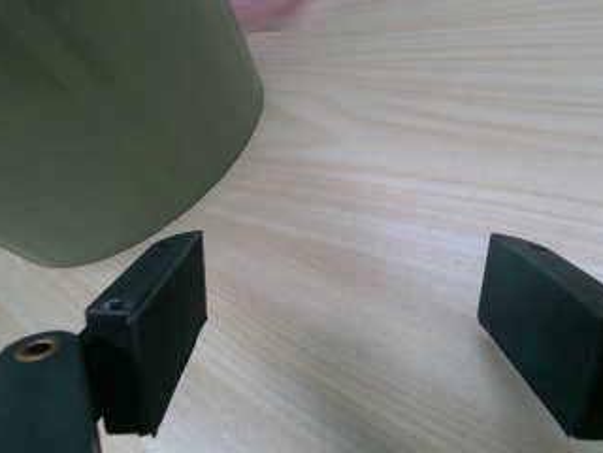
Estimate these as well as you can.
The green bin near (x=63, y=112) and the spot at (x=466, y=246) are 0.134 meters apart.
The green bin near (x=63, y=112) is at a depth of 0.130 meters.
Relative to the camera, the spot at (x=466, y=246) sits at a depth of 0.125 meters.
From the camera's viewpoint, the closer of the spot at (x=70, y=80) and the spot at (x=225, y=244) is the spot at (x=70, y=80).
Checking the spot at (x=451, y=310) against the spot at (x=536, y=95), the farther from the camera turns out to be the spot at (x=536, y=95).
The range from the camera to the spot at (x=583, y=414) is 0.065 meters.
